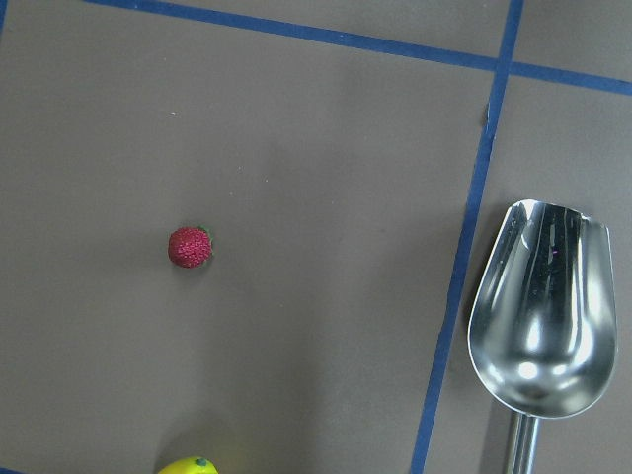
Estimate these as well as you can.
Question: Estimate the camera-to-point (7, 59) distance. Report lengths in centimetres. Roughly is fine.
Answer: 37 cm

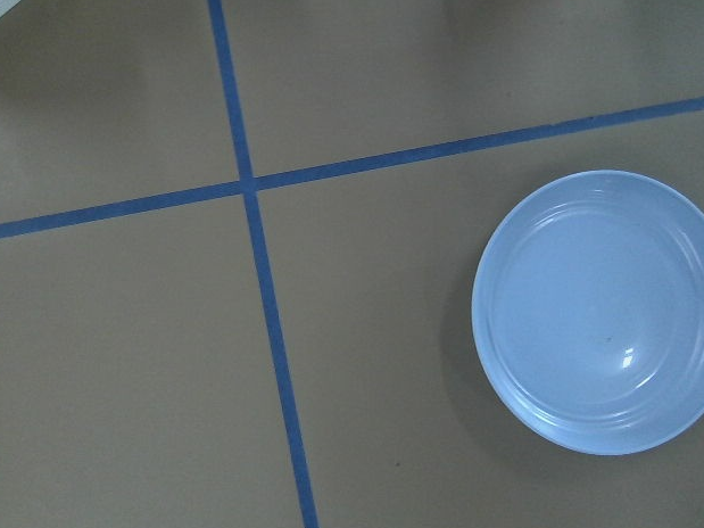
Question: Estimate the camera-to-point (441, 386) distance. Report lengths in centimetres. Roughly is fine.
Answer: 39 cm

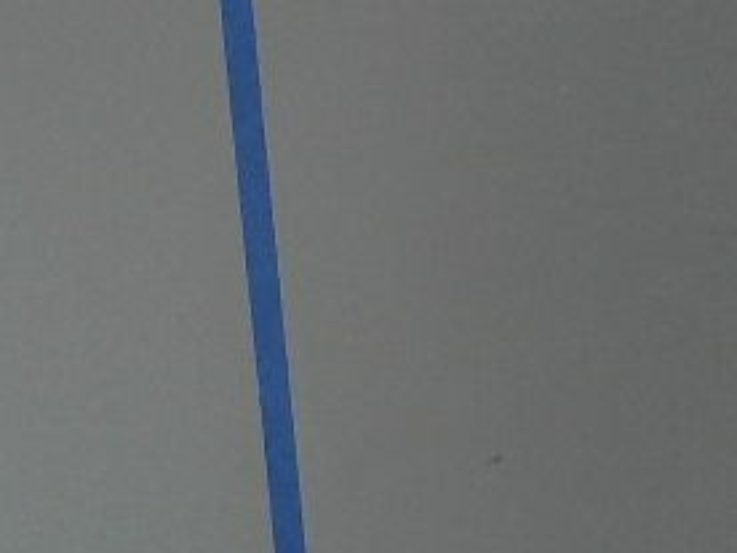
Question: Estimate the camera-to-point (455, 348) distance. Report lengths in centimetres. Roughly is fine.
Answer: 38 cm

